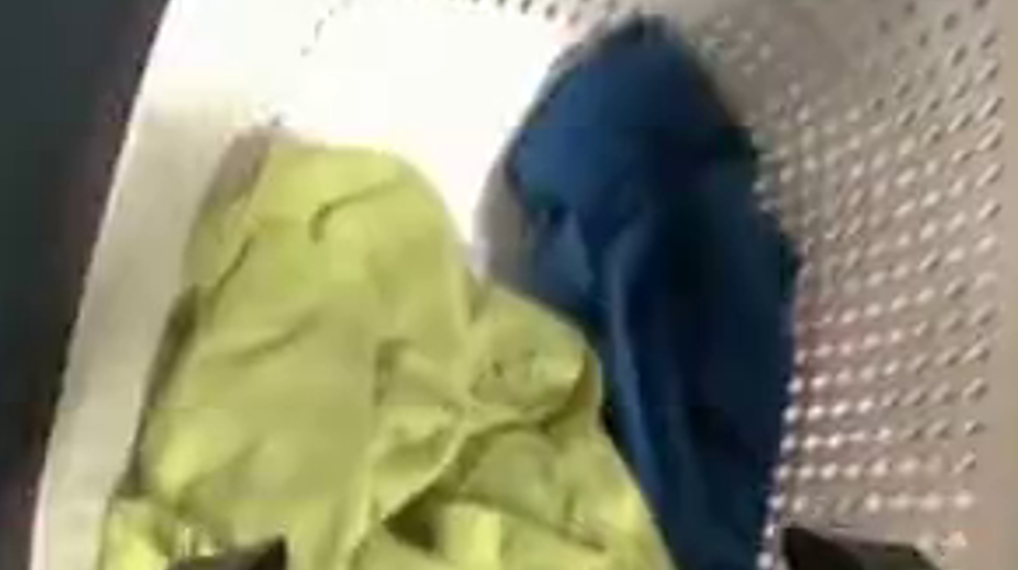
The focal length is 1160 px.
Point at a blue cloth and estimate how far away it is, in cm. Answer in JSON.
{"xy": [669, 295], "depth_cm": 55.5}
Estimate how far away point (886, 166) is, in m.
0.496
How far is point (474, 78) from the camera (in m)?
0.582
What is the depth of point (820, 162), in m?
0.542
